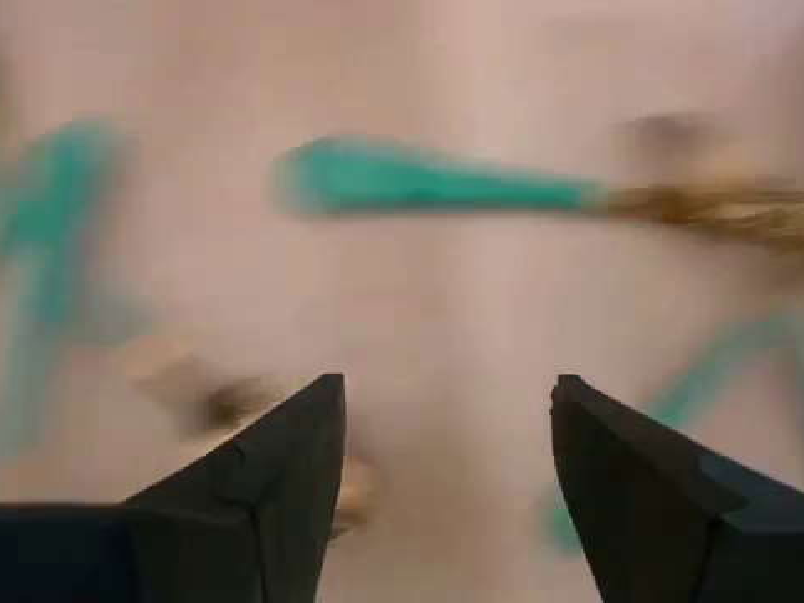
| remaining stroke from the jaw tips to the blurred teal handle at (427, 176) (centimeters) | 7 |
| finger alignment to the blurred teal handle at (427, 176) (centimeters) | left by 0 and up by 3 |
